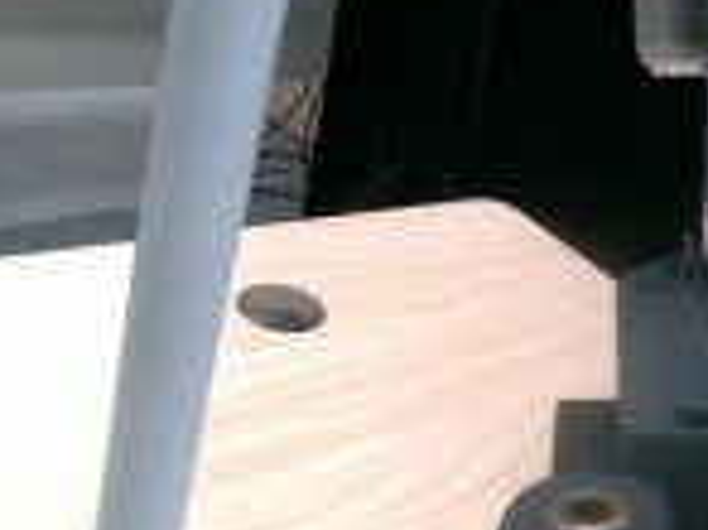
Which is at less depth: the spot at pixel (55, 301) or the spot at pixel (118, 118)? spot at pixel (55, 301)
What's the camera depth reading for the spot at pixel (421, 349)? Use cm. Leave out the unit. 62.1
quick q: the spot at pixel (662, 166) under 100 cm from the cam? No
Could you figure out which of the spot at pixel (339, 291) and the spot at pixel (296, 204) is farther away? spot at pixel (296, 204)
